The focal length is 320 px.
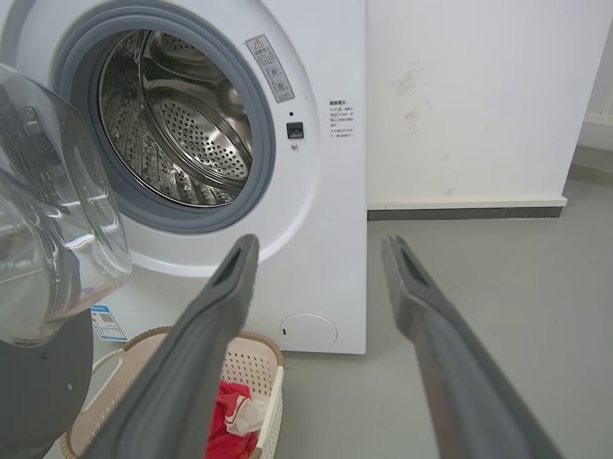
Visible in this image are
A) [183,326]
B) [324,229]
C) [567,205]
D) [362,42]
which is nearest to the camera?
[183,326]

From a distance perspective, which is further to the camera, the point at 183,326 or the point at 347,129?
the point at 347,129

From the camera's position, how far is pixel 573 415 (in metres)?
0.51

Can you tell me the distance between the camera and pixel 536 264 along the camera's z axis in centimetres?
84.3

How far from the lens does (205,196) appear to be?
2.714ft

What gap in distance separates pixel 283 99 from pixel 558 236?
977mm

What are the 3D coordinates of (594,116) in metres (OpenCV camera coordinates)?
(1.211, -0.475, 1.254)

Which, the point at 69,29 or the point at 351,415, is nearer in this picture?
the point at 69,29

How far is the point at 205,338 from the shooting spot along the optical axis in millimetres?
76

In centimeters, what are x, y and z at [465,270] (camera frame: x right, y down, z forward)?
(43.5, 11.3, 85.7)

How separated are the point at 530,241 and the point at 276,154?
0.87 m

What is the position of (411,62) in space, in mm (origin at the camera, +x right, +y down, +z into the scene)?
(291, -467, 865)

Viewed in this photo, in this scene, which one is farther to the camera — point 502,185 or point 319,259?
point 502,185

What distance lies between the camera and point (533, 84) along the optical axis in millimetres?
849

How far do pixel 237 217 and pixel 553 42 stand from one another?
3.103 feet

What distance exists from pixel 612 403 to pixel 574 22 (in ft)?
2.93

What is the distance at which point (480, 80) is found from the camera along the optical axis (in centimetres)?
86.1

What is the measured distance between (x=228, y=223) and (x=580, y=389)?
2.290 ft

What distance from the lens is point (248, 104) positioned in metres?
0.42

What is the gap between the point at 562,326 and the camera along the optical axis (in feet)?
2.18

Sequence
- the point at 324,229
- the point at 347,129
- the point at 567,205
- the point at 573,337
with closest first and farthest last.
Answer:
the point at 347,129, the point at 324,229, the point at 573,337, the point at 567,205

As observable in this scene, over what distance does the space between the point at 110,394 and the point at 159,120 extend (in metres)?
0.64

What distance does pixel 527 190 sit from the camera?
1002 millimetres
